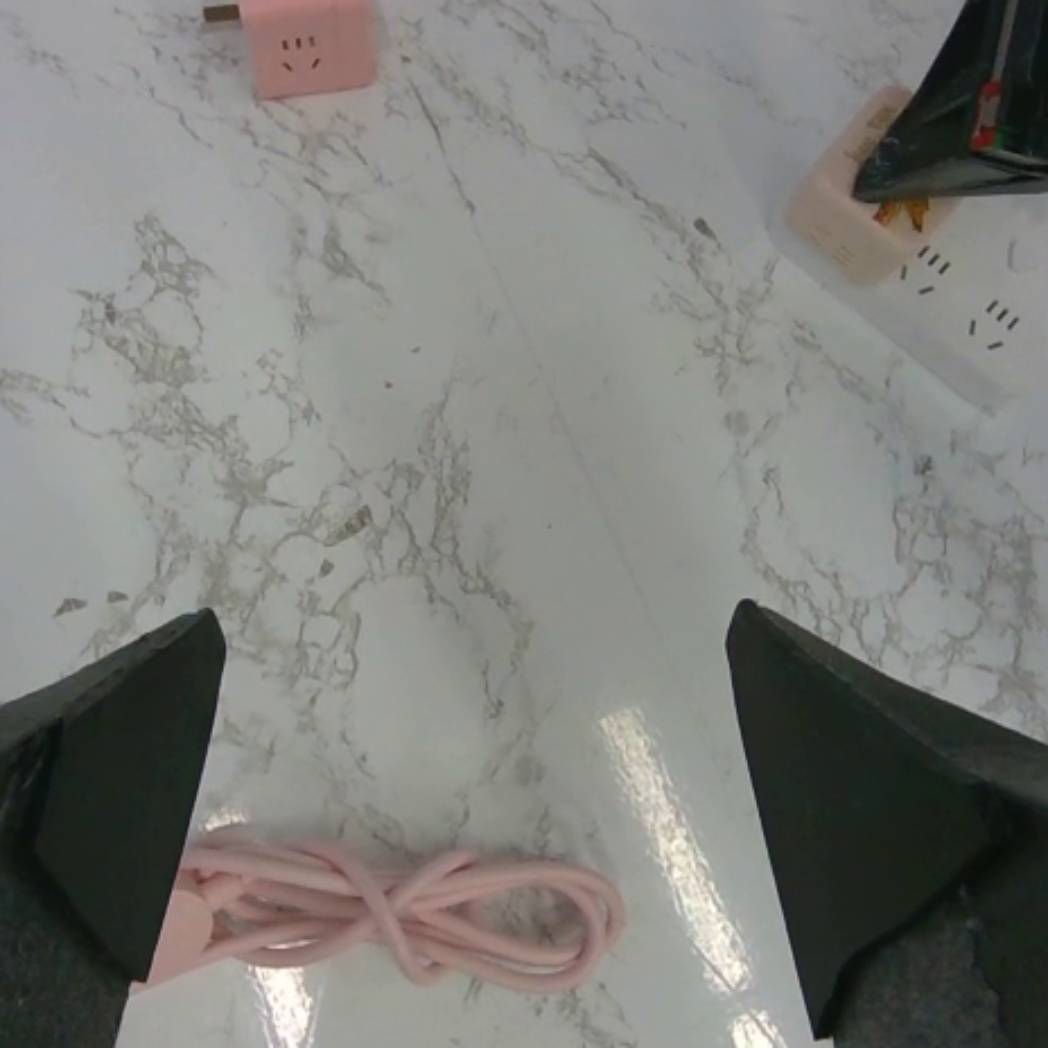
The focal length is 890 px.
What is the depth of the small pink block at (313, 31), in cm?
41.6
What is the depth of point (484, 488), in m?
0.414
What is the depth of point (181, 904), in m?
0.329
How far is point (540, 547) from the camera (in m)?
0.410
